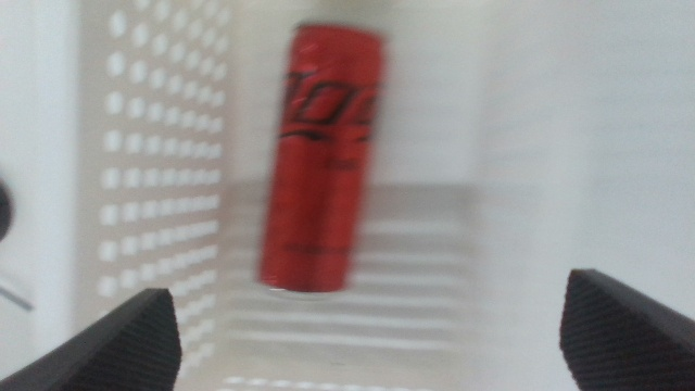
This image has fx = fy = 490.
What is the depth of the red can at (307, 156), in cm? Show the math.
Actual span ≈ 4.9 cm
Opposite edges: (276, 151), (366, 166)
Span in pixels = √((366 − 276)² + (166 − 151)²) = 91 px
Depth = focal length × actual span ÷ span in pixels = 490 × 4.9 ÷ 91 = 26.4 cm
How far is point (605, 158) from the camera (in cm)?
32.5
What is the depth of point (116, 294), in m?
0.215
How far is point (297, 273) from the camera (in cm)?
25.7
